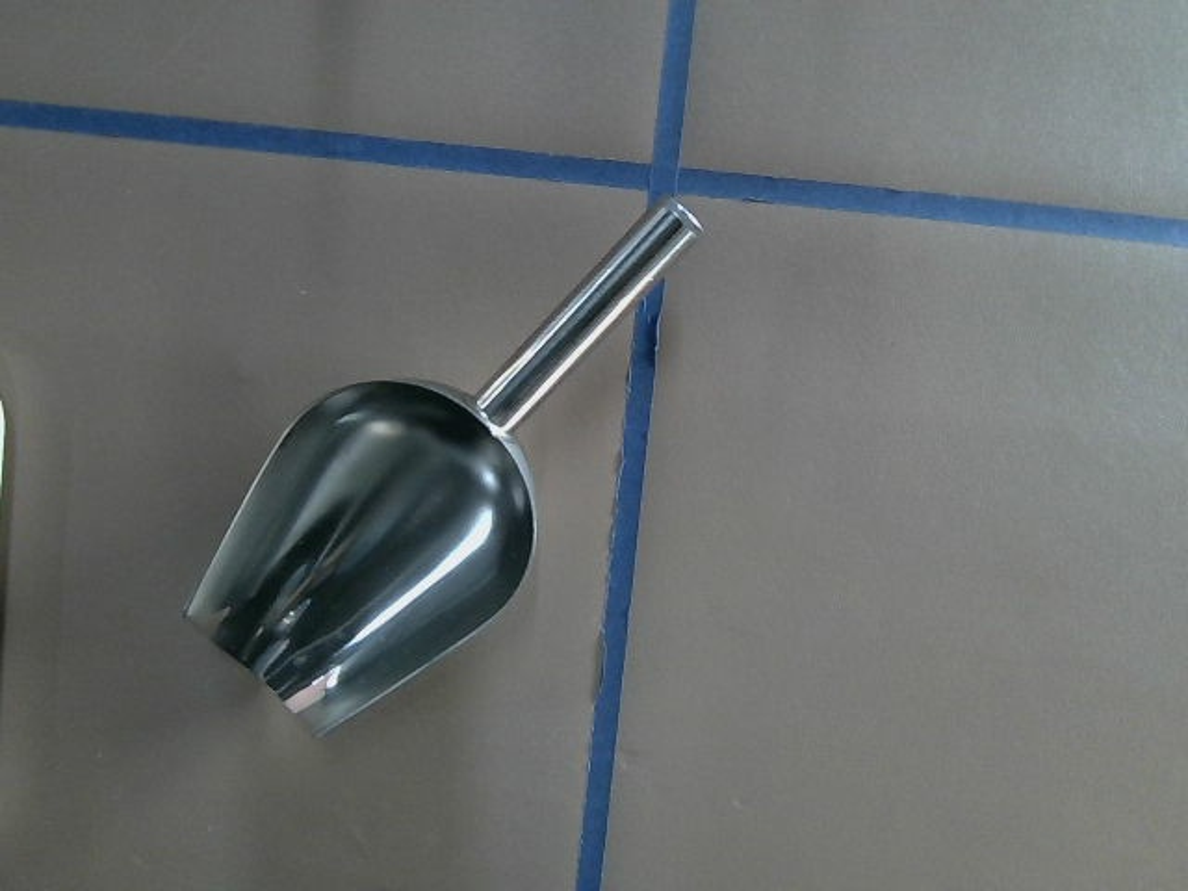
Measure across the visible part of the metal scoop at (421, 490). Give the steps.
Actual span ≈ 23.4 cm
Opposite edges: (247, 665), (693, 219)
Span in pixels = sqrt((693 - 247)^2 + (665 - 219)^2) = 631 px
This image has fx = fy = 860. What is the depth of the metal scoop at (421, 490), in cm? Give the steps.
Distance from the camera = focal length * actual span / span in pixels = 860 * 23.4 / 631 = 31.9 cm
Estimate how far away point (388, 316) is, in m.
0.333
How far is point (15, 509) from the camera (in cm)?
33.7
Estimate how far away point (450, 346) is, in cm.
33.4
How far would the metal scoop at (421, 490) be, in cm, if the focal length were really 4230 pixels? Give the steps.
Distance from the camera = focal length * actual span / span in pixels = 4230 * 23.4 / 631 = 156.9 cm
